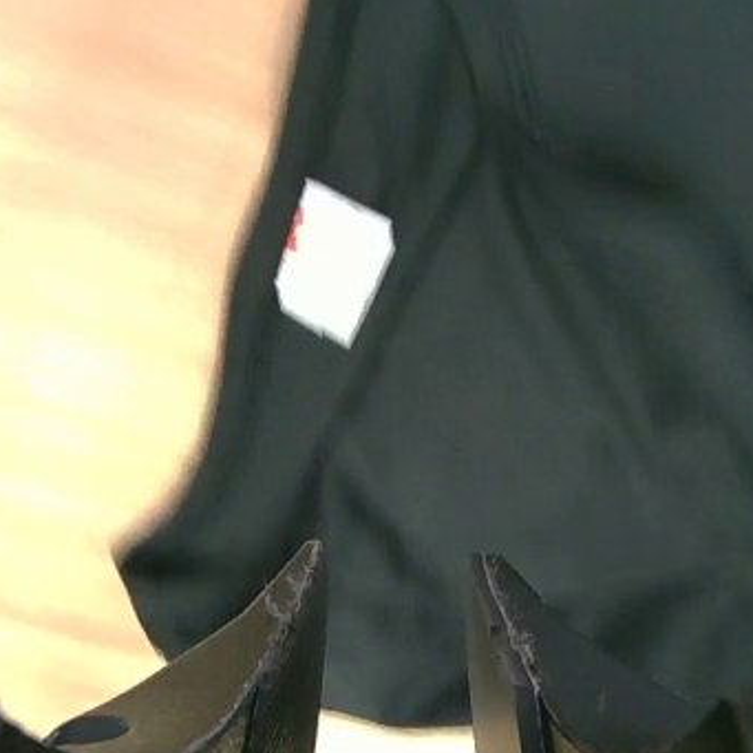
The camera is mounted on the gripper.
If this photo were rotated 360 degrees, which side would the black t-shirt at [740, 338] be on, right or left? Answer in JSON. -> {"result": "right"}
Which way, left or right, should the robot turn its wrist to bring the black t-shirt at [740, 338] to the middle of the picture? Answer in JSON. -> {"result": "right"}
